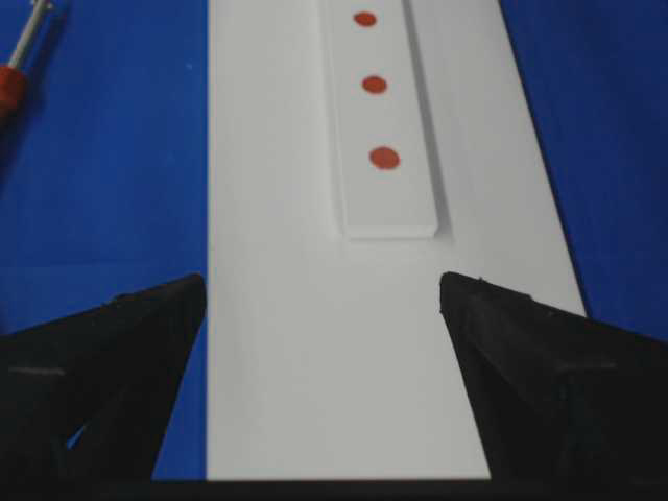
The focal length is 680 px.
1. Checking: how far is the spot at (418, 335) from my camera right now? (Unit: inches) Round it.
Somewhere near 15 in.
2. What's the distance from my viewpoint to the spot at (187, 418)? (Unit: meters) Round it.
It's about 0.36 m away.
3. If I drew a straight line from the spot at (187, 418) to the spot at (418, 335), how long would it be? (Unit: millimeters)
roughly 136 mm
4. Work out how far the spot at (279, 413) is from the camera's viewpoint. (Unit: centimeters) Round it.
About 37 cm.
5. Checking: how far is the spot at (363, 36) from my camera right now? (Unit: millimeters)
About 490 mm from the camera.
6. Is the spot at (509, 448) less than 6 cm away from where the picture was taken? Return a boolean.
false
